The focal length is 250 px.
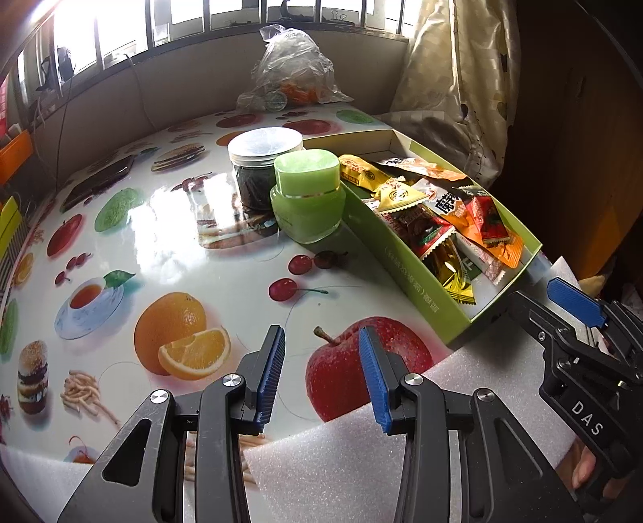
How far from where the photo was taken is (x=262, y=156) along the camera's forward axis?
7.20 inches

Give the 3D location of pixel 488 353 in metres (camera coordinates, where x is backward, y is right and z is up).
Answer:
(-0.141, 0.122, -0.060)

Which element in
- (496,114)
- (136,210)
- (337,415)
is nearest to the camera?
(337,415)

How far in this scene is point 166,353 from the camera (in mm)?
140

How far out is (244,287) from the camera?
0.175 metres

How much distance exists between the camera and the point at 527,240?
18.0 centimetres

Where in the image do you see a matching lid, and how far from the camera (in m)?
(308,174), 0.157 m

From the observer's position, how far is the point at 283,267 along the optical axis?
0.615 ft

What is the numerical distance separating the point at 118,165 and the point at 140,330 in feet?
1.183

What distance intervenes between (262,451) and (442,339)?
0.135 m

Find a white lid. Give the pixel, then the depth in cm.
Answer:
(265, 144), 19.5 cm

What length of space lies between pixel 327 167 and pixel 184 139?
368 mm

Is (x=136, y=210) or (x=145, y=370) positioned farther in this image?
(x=136, y=210)

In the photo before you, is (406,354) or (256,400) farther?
(406,354)

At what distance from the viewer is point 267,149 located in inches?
7.40

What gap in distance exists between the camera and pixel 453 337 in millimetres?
141

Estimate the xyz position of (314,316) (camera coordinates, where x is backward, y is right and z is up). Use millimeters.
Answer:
(-164, -4, -31)

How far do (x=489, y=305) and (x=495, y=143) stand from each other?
2.048 ft

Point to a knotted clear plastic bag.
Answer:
[293, 73]

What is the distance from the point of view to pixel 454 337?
140 millimetres
